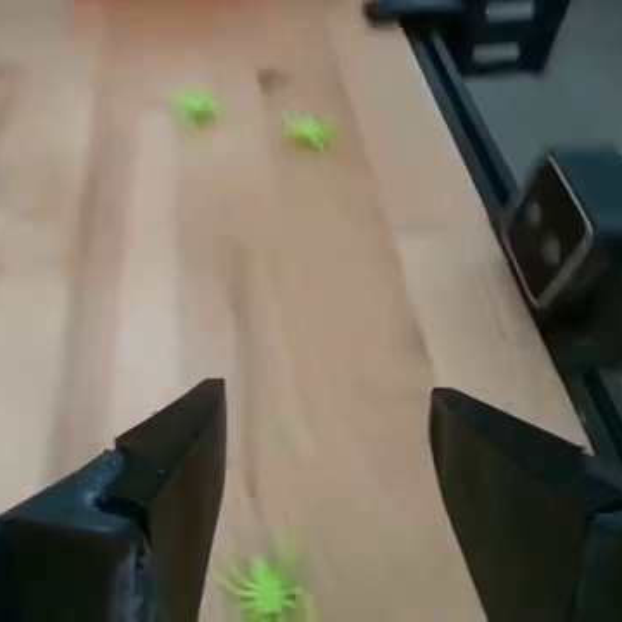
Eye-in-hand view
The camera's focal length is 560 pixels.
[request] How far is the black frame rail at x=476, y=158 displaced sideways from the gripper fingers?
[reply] Right by 8.9 cm
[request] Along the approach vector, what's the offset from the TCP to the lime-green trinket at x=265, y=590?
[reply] 2.3 cm
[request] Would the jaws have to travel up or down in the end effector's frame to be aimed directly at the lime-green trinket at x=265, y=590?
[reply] Down
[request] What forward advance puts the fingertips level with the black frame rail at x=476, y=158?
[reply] 18.8 cm
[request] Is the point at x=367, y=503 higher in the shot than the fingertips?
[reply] No
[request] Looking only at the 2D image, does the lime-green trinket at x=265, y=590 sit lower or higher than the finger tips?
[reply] Lower
